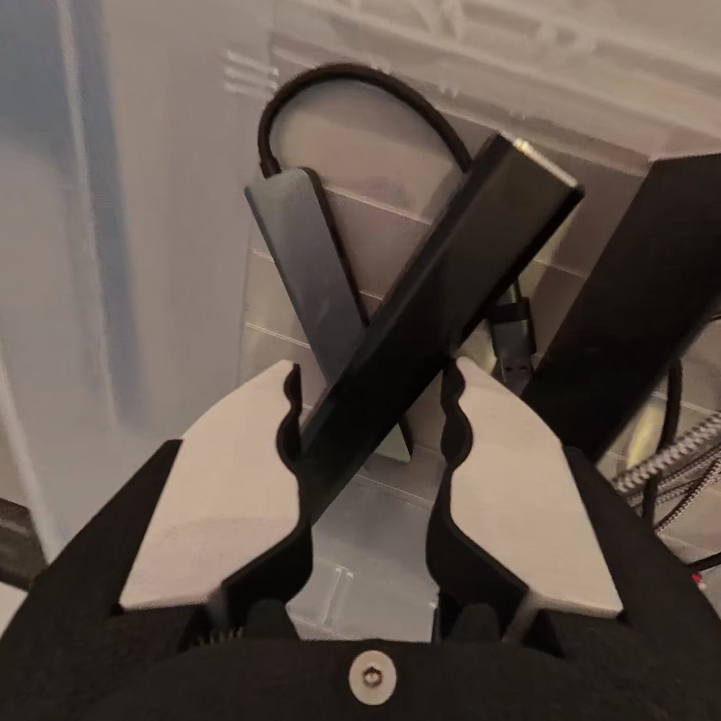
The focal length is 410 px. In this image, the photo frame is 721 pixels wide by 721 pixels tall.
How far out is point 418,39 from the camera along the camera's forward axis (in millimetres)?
135

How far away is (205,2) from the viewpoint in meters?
0.147

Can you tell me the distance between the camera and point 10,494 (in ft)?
1.076

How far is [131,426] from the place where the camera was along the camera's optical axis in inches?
10.03

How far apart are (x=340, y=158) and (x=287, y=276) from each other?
48mm

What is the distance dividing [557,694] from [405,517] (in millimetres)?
196

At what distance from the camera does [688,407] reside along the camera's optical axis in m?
0.161

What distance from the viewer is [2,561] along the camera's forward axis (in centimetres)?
222.0

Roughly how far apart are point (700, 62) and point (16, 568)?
121.57 inches

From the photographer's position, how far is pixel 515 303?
0.496 feet

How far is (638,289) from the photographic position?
0.357ft

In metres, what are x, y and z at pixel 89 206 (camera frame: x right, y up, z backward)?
(-0.119, 0.067, -0.193)

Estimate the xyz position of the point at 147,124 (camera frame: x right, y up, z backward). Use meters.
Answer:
(-0.081, 0.090, -0.170)

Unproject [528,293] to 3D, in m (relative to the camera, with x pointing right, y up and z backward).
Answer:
(0.066, 0.025, -0.158)

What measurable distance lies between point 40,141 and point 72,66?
0.118 ft

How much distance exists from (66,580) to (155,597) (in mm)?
15

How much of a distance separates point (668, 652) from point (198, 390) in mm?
220

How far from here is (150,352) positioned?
22.3cm
